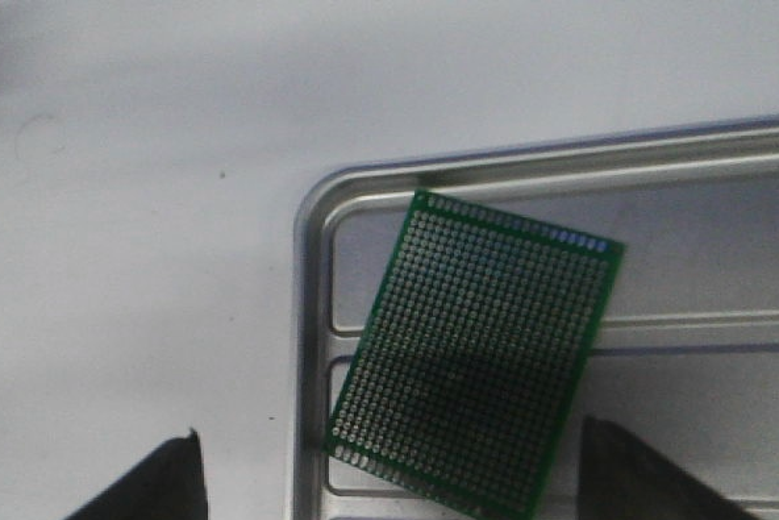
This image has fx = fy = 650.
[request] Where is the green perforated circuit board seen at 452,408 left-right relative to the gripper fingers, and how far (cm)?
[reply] Roughly 1.6 cm to the right for the green perforated circuit board seen at 452,408.
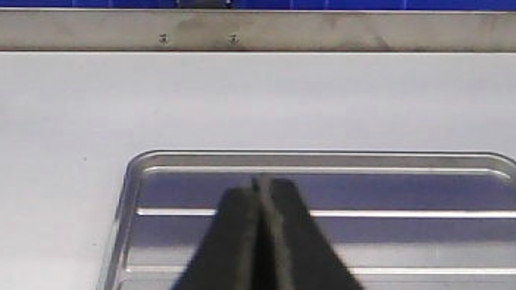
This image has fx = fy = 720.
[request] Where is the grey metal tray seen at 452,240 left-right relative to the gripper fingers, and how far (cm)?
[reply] Roughly 10.4 cm to the right for the grey metal tray seen at 452,240.
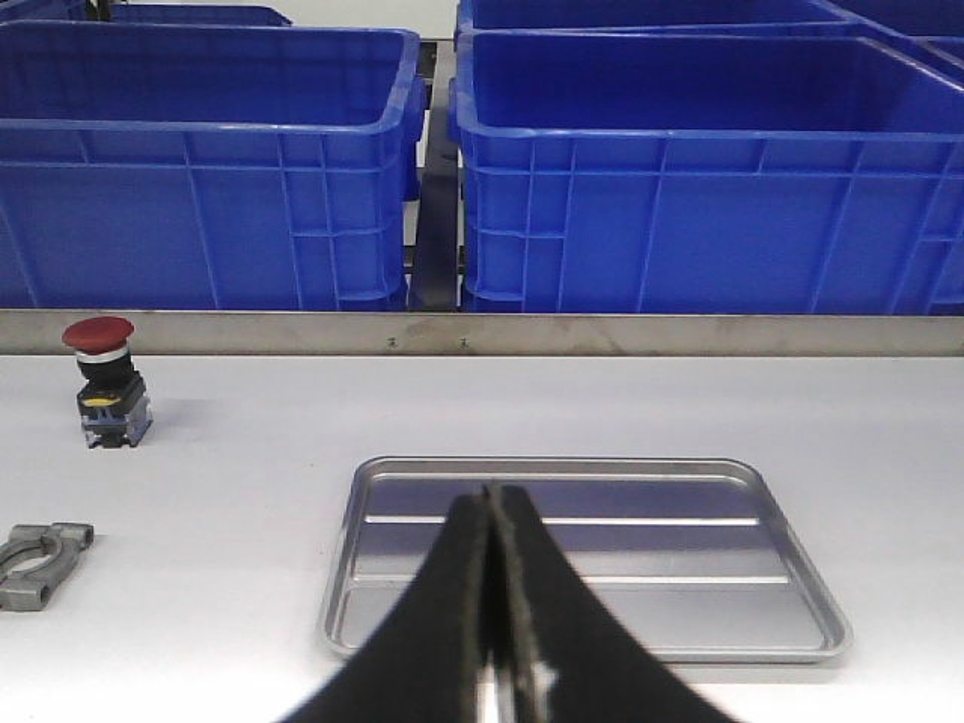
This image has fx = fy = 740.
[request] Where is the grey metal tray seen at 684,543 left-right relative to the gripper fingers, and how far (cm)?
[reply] Roughly 10.4 cm to the right for the grey metal tray seen at 684,543.
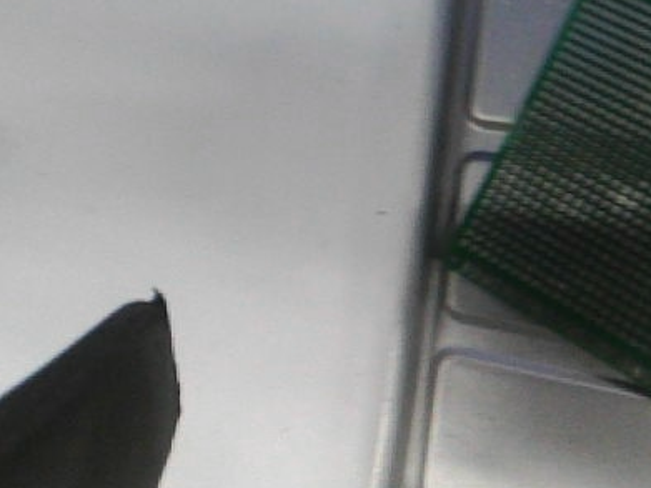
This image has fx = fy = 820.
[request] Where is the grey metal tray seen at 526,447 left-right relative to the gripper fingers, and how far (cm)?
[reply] Roughly 2.0 cm to the right for the grey metal tray seen at 526,447.
